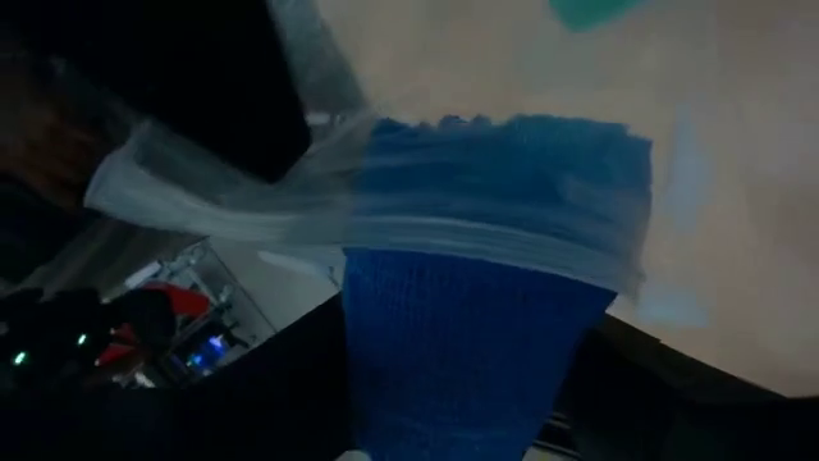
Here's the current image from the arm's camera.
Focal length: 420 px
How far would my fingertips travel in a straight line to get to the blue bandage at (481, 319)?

approximately 0.037 m

